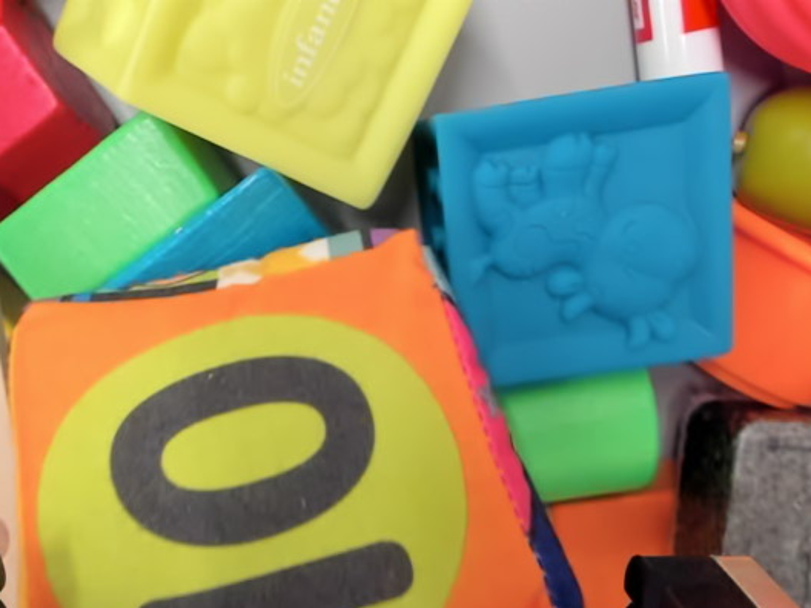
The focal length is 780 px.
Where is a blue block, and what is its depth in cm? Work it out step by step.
Location: (578, 223)
Edge pixels: (568, 95), (607, 370)
Size in the image = sqrt((607 - 568)**2 + (370 - 95)**2) = 278 px
Physical size ~ 5.4 cm
Depth = focal length * physical size / size in the image = 780 * 5.4 / 278 = 15.2 cm
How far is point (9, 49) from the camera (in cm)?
15.9
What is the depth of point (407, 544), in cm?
11.3
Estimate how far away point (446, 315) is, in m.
0.131
